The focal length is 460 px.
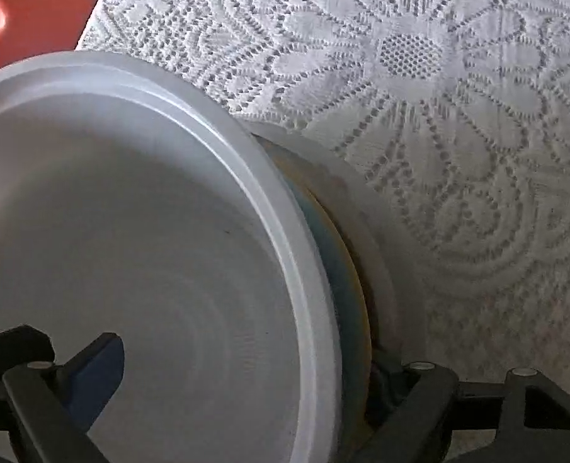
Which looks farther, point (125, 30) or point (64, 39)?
point (64, 39)

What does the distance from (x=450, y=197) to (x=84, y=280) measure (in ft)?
0.545

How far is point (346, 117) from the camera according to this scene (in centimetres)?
23.6

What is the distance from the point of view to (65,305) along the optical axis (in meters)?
0.142

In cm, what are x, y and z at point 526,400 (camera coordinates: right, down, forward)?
(4.8, 3.3, 8.0)

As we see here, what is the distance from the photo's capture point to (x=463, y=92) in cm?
22.9

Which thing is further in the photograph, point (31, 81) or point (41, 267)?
point (41, 267)

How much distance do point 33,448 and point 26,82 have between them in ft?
0.286

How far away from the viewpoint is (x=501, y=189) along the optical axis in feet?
0.700

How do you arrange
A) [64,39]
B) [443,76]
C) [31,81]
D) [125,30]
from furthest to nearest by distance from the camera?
[64,39]
[125,30]
[443,76]
[31,81]

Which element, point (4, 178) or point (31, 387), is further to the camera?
point (4, 178)

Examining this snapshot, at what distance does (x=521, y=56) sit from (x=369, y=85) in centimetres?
9.2

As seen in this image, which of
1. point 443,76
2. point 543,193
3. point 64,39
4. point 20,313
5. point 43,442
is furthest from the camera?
point 64,39

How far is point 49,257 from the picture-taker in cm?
13.8

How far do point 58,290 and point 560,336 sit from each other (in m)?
0.214

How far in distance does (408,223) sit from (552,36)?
149 mm

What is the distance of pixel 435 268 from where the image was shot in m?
0.211

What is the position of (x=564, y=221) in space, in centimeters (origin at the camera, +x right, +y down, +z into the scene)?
(13.9, -0.5, 20.4)

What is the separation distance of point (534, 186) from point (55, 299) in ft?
0.710

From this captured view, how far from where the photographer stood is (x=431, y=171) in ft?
0.728

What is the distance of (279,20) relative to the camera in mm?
259

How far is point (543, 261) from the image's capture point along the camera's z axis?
202 millimetres

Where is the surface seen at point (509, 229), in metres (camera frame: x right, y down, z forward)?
(0.109, -0.001, 0.208)
